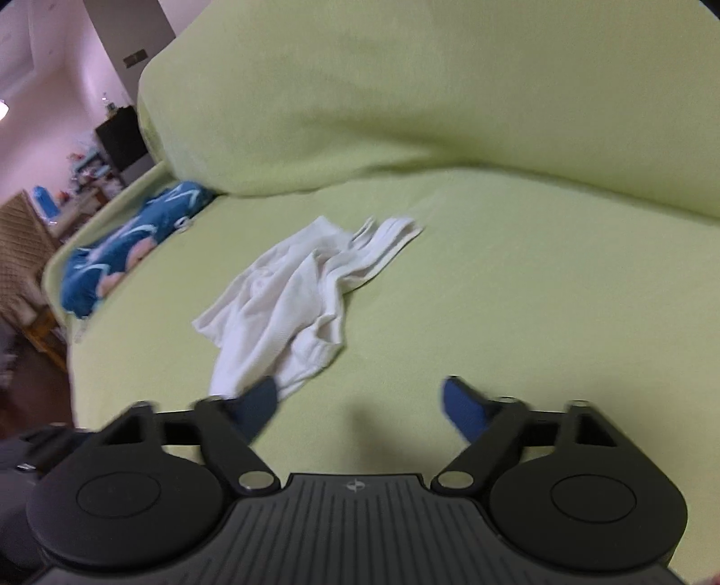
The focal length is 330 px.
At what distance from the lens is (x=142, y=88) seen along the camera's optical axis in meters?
0.748

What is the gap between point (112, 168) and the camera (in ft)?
5.840

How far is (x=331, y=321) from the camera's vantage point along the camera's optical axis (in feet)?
1.024

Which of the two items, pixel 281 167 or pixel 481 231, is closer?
pixel 481 231

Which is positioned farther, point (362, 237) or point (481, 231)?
point (362, 237)

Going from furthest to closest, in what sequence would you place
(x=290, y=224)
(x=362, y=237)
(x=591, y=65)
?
(x=290, y=224) > (x=362, y=237) > (x=591, y=65)

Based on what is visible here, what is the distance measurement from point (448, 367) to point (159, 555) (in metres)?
0.229

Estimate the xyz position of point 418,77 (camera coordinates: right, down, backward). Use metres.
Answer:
(0.067, -0.264, -0.312)

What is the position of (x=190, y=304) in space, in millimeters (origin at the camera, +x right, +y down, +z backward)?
(-255, -5, -454)

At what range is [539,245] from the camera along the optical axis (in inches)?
11.45

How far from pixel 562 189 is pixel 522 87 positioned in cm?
14.3

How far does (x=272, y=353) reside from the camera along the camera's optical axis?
0.926ft

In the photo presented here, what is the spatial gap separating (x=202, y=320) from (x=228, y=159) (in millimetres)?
450

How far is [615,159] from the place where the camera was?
0.234 metres

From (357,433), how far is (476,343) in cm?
11.3

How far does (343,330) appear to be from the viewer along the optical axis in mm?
306

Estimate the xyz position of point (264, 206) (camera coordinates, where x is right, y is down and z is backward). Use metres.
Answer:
(-0.188, -0.199, -0.614)

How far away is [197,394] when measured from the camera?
1.032 ft

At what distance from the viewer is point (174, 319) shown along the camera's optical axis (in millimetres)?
442

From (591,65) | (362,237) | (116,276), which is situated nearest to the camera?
(591,65)

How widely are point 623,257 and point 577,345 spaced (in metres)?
0.120

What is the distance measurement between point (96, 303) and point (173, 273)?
0.316 m

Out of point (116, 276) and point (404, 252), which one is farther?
point (116, 276)
